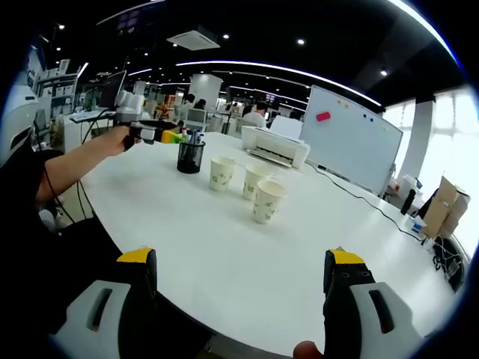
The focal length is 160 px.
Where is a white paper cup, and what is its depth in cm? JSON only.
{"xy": [223, 166], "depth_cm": 39.7}
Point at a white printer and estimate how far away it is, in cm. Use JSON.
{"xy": [287, 151], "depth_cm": 88.9}
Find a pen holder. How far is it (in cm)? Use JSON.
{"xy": [190, 155], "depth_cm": 46.8}
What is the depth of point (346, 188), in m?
0.822
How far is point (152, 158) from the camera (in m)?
0.537
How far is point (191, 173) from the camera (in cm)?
49.6
